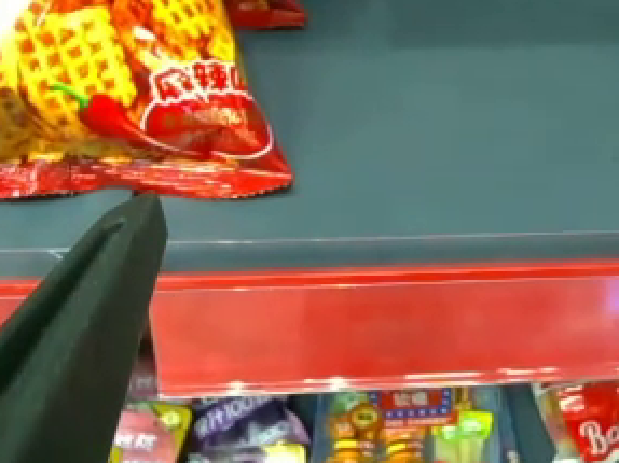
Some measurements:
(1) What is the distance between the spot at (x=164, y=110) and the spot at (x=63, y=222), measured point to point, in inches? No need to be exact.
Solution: 2 inches
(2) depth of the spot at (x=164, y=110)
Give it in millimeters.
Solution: 218 millimeters
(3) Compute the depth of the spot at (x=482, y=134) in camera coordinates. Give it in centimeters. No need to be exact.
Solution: 26 centimeters
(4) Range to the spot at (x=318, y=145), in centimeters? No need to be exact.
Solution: 26 centimeters
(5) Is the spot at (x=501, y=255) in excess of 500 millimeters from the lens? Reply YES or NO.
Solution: NO
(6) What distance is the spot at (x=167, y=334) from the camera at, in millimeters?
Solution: 222 millimeters
